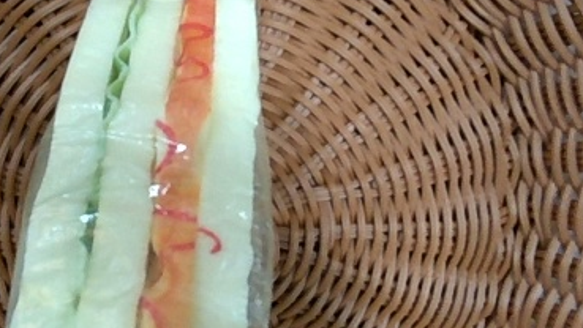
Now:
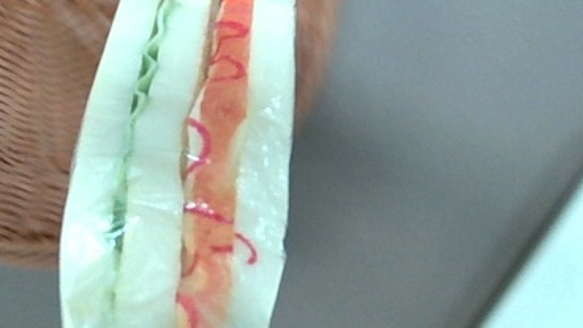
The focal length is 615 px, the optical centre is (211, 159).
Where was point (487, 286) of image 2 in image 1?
out of view
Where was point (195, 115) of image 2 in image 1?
moved
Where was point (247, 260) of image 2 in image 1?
moved
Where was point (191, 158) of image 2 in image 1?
moved
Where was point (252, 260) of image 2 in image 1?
moved
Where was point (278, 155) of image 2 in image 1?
moved
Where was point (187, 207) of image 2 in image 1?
moved
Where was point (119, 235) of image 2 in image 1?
moved
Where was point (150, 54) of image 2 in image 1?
moved
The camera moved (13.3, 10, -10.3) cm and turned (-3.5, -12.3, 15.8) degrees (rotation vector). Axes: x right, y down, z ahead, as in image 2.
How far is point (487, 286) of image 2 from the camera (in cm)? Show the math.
In image 1: out of view, so can't triangulate
Depth ≈ 34.2 cm
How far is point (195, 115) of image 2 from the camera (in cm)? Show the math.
In image 1: it moved, so can't triangulate
Depth ≈ 12.7 cm
